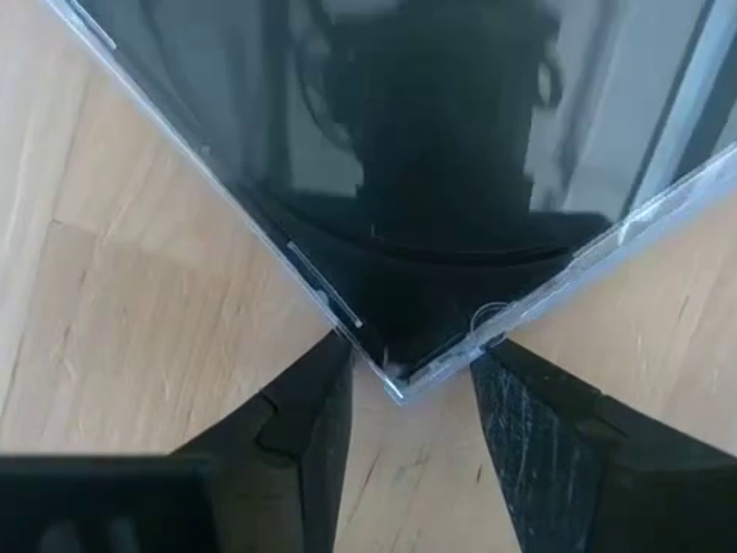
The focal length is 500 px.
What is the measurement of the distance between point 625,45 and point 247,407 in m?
0.095

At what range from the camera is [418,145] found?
99mm

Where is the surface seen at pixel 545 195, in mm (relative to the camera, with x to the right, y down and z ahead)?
(35, -16, 100)

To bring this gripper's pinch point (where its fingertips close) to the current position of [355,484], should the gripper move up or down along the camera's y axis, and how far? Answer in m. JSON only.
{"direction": "down", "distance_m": 0.025}

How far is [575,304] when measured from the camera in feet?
0.338

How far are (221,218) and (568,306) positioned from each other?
0.073 m

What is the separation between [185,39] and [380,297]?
0.210 ft

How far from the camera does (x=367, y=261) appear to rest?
10.2cm

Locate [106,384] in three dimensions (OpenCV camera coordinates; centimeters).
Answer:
(-5.4, 2.2, 10.0)

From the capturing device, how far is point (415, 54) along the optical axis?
9.7 cm

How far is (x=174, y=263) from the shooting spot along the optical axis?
98mm

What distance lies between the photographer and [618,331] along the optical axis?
4.08 inches

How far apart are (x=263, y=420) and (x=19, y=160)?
0.074 metres

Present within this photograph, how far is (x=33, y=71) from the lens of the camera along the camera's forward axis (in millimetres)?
93

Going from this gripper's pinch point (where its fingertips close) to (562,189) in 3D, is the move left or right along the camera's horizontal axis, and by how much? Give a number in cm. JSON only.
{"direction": "right", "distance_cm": 3.1}

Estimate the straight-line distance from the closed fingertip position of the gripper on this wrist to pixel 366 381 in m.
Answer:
0.010

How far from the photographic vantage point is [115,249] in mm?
97

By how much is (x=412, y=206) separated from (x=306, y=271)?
25 millimetres

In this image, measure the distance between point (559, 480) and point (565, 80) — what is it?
0.073m

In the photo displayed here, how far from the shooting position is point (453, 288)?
0.103m

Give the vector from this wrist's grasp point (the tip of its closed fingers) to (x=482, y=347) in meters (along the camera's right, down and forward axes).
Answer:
(0.014, -0.005, -0.011)

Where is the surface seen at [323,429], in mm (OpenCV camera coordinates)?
(-7, 23, 75)
